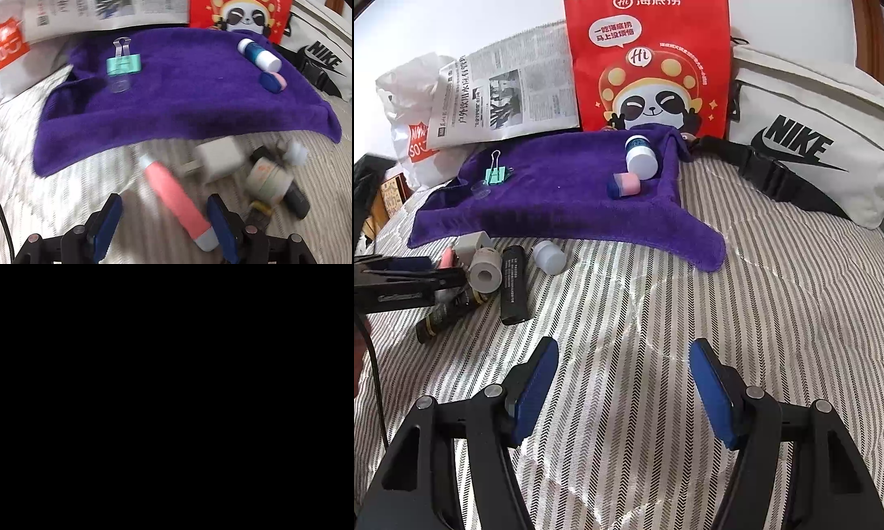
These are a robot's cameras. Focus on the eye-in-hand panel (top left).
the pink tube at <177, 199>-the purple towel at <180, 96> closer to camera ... The pink tube.
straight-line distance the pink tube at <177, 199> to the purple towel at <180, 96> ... 11 centimeters.
